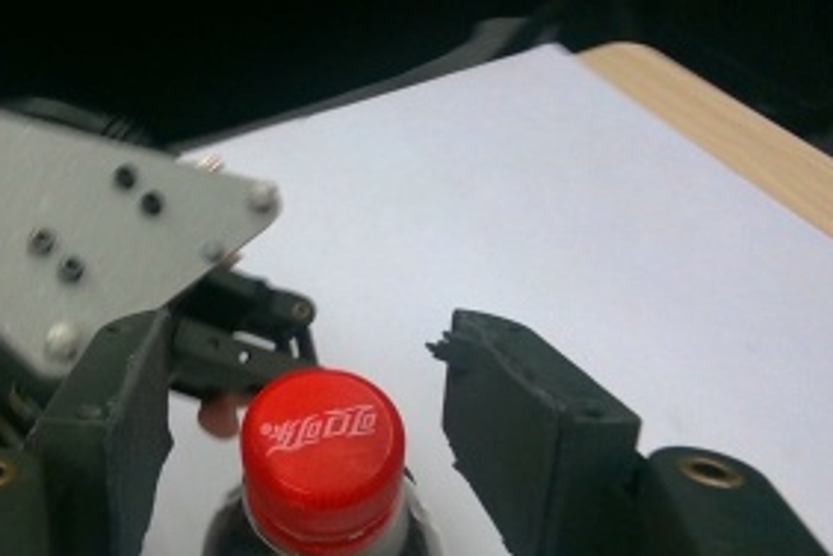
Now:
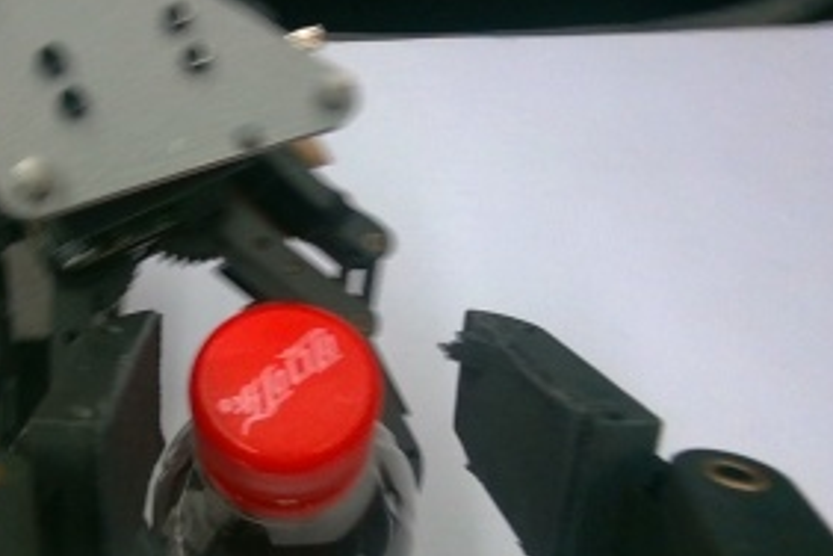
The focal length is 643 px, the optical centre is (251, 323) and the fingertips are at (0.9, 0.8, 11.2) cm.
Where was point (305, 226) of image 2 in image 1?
[237, 317]
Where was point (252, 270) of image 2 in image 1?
[210, 370]
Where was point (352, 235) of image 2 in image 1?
[282, 310]
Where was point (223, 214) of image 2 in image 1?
[172, 330]
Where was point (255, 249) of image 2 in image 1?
[211, 350]
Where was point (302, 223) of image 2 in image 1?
[235, 315]
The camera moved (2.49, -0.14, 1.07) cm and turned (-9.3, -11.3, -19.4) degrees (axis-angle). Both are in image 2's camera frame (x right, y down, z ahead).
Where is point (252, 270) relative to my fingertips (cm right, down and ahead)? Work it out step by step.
Match in image 1: (210, 370)
Lens distortion: small
With the camera's turn undone = (210, 370) rotated by (9.3, 11.3, 19.4) degrees = (340, 272)
Parallax in x = 340 − 252 = 88 px
Pixels from centre = 340 − 251 = 89 px
Depth = (focal length × move right − pixels from centre × move ahead) / parallax = (643 × 2.49 − 89 × 1.07) / 88 = (1601.07 − 95.23) / 88 = 1505.84 / 88 = 17.1 cm
Right of the camera = (x − centre x) × depth / focal length = (252 − 251) × 17.1 / 643 = 0.0 cm
Down from the camera = (y − centre y) × depth / focal length = (270 − 323) × 17.1 / 643 = -1.4 cm
Offset = (right, down, depth) − fingertips = (0.0, -1.4, 17.1) − (0.9, 0.8, 11.2) = (-0.9, -2.2, 5.9) cm
Would closing now pinch that exact spot? no
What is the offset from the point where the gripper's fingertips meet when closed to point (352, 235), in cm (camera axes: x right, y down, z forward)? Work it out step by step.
Match in image 1: (282, 310)
Lens distortion: small
With the camera's turn undone = (282, 310) rotated by (9.3, 11.3, 19.4) degrees = (432, 238)
Parallax in x = 432 − 352 = 80 px
Pixels from centre = 432 − 251 = 181 px
Depth = (focal length × move right − pixels from centre × move ahead) / parallax = (643 × 2.49 − 181 × 1.07) / 80 = (1601.07 − 193.67) / 80 = 1407.4 / 80 = 17.6 cm
Right of the camera = (x − centre x) × depth / focal length = (352 − 251) × 17.6 / 643 = 2.8 cm
Down from the camera = (y − centre y) × depth / focal length = (235 − 323) × 17.6 / 643 = -2.4 cm
Offset = (right, down, depth) − fingertips = (2.8, -2.4, 17.6) − (0.9, 0.8, 11.2) = (1.9, -3.2, 6.4) cm
Would closing now pinch that exact spot? no
